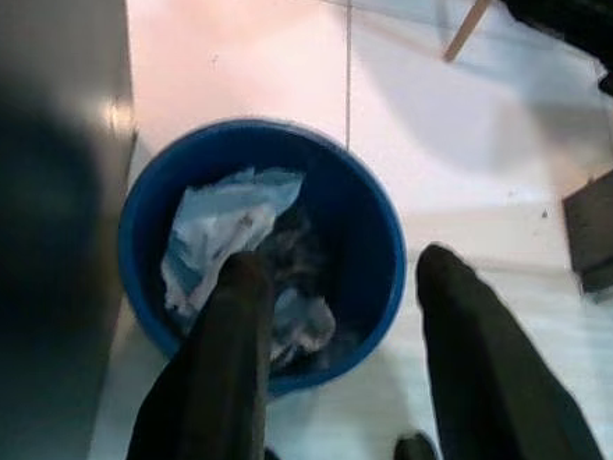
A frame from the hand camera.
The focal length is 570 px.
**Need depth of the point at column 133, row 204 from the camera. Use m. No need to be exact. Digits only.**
0.52

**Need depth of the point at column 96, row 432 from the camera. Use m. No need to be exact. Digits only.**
0.67

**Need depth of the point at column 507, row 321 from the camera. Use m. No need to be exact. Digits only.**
0.08

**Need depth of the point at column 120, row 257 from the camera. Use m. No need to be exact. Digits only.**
0.50

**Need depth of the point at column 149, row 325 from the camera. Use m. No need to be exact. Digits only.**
0.51

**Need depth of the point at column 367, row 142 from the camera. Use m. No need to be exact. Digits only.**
0.92

